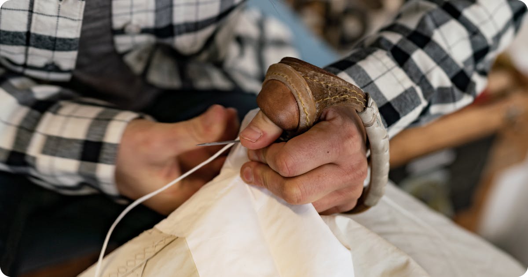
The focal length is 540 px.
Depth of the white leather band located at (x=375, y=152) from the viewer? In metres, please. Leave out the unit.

0.388

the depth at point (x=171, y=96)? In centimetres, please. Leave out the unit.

58.1

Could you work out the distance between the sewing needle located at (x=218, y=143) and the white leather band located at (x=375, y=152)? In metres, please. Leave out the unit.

0.116

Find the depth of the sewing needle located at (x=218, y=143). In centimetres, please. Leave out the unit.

40.6

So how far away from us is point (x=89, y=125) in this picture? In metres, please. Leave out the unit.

0.464

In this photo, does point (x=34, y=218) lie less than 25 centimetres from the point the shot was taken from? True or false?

false

